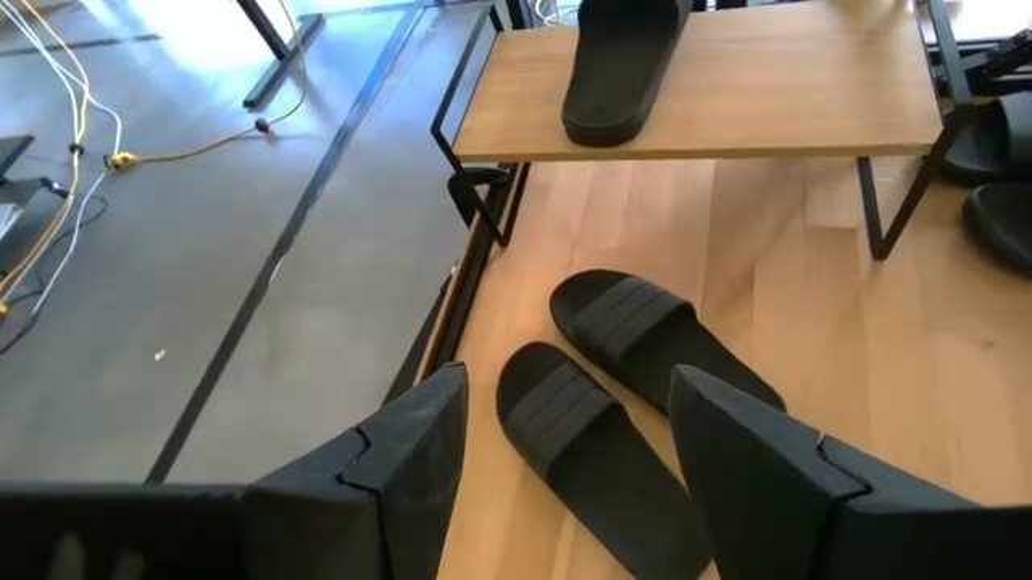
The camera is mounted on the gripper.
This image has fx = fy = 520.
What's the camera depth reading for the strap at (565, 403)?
roughly 44.2 centimetres
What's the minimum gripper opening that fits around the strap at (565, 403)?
roughly 8.4 centimetres
